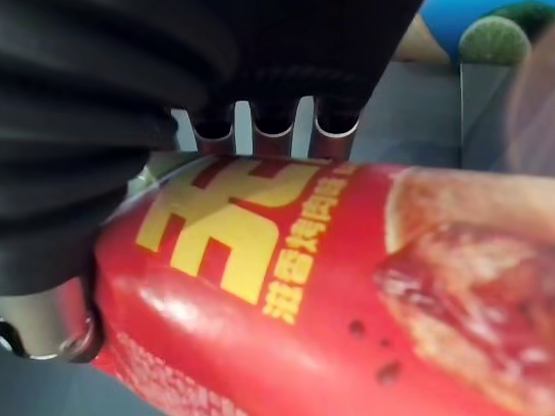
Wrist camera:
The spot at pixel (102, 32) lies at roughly 4.3 cm from the camera.
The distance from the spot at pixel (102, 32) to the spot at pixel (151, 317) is 5.7 cm.
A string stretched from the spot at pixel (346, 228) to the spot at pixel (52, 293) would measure 6.6 cm.
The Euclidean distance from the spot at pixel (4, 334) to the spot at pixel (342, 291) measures 8.2 cm.
